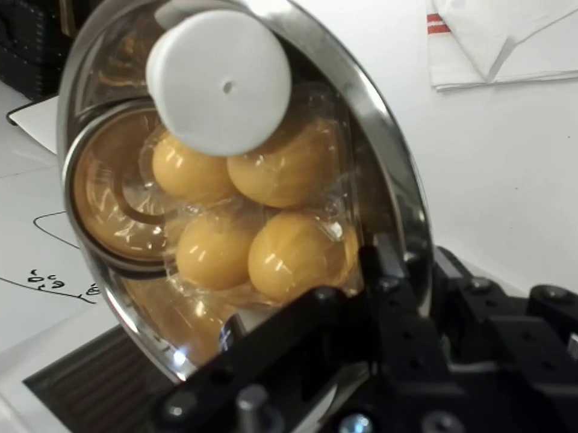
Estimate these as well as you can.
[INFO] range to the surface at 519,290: 61 cm.
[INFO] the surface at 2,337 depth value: 72 cm.
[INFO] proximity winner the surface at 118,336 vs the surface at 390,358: The surface at 390,358.
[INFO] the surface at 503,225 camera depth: 61 cm.
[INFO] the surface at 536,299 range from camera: 12 cm.
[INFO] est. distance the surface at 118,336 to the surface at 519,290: 52 cm.
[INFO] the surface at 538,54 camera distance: 52 cm.
